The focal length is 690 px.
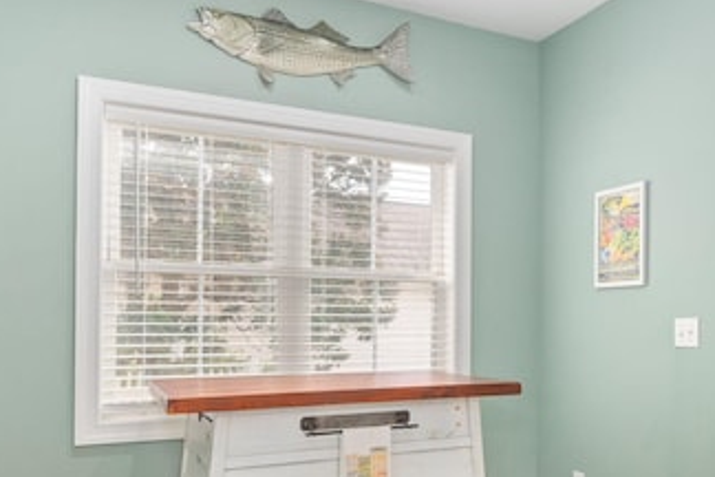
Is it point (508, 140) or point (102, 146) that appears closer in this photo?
point (102, 146)

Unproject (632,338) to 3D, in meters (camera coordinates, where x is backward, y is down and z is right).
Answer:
(-2.96, 0.45, 1.24)

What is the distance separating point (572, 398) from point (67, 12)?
2.78 meters

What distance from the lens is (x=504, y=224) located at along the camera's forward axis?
3.64 metres

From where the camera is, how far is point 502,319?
3.57m

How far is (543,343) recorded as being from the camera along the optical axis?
3.59 m

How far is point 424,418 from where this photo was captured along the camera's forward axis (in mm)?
2524

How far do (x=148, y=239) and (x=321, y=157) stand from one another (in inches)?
33.8

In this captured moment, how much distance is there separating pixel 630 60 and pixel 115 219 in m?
2.35

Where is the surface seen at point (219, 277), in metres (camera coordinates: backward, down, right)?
(-3.13, 0.18, -0.59)

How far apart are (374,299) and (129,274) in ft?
3.60

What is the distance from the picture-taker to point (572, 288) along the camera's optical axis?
11.1 feet

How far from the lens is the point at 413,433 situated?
8.21ft

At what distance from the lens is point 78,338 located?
9.31ft

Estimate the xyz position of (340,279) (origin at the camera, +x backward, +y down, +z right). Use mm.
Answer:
(-3327, 203, -67)

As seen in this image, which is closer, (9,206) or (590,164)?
(9,206)

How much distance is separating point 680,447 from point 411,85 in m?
2.12

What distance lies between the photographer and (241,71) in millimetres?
3231

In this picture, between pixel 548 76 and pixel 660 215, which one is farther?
pixel 548 76

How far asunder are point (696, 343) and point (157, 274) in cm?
225

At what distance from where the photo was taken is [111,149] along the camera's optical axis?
304 centimetres
